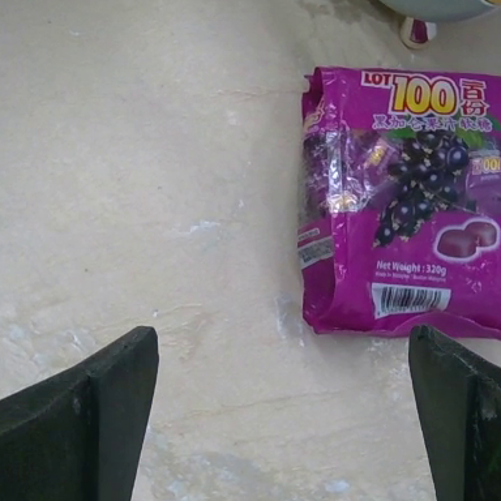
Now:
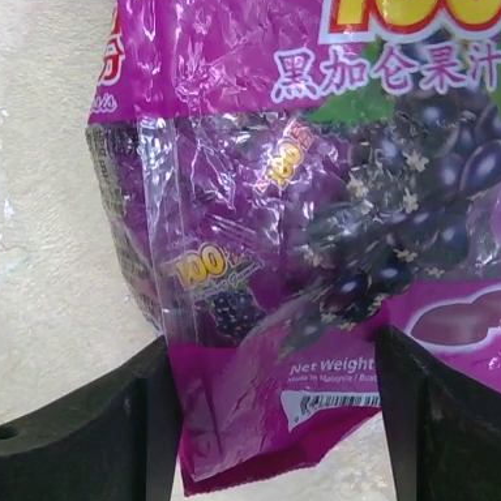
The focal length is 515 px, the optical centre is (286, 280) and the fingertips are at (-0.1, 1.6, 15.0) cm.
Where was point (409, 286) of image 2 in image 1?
[432, 216]
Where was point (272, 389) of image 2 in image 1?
[367, 276]
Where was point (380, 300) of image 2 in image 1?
[419, 223]
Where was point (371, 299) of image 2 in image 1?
[415, 222]
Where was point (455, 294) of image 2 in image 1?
[455, 223]
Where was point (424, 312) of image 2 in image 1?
[441, 234]
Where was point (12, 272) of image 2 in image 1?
[236, 233]
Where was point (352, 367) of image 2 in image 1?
[409, 269]
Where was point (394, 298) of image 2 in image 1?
[426, 223]
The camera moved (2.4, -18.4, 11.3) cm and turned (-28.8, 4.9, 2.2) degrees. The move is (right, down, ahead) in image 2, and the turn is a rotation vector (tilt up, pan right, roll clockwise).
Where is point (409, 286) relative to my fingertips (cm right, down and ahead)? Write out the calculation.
Match in image 1: (432, 216)
Lens distortion: small
With the camera's turn undone = (432, 216) rotated by (28.8, -4.9, -2.2) degrees = (403, -94)
Disparity in y = -94 - 286 = -380 px
Pixels from centre = -94 - 280 = -374 px
Depth = (focal length * move down - pixels from centre * move ahead) / disparity = (515 * (-18.4) - (-374) * 11.3) / (-380) = (-9476 - (-4226.2)) / (-380) = -5249.8 / (-380) = 13.8 cm
Right of the camera = (x - centre x) * depth / focal length = (409 - 286) * 13.8 / 515 = 3.3 cm
Down from the camera = (y - centre y) * depth / focal length = (286 - 280) * 13.8 / 515 = 0.2 cm
From the fingertips = (right, down, depth) - fingertips = (3.3, 0.2, 13.8) - (-0.1, 1.6, 15.0) = (3.4, -1.4, -1.2) cm
Between the fingers? maybe
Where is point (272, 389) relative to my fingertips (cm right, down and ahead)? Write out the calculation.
Match in image 1: (367, 276)
Lens distortion: small
With the camera's turn undone = (367, 276) rotated by (28.8, -4.9, -2.2) degrees = (324, -10)
Disparity in y = -10 - 389 = -399 px
Pixels from centre = -10 - 280 = -290 px
Depth = (focal length * move down - pixels from centre * move ahead) / disparity = (515 * (-18.4) - (-290) * 11.3) / (-399) = (-9476 - (-3277)) / (-399) = -6199 / (-399) = 15.5 cm
Right of the camera = (x - centre x) * depth / focal length = (272 - 286) * 15.5 / 515 = -0.4 cm
Down from the camera = (y - centre y) * depth / focal length = (389 - 280) * 15.5 / 515 = 3.3 cm
From the fingertips = (right, down, depth) - fingertips = (-0.4, 3.3, 15.5) - (-0.1, 1.6, 15.0) = (-0.3, 1.7, 0.5) cm
Between the fingers? maybe
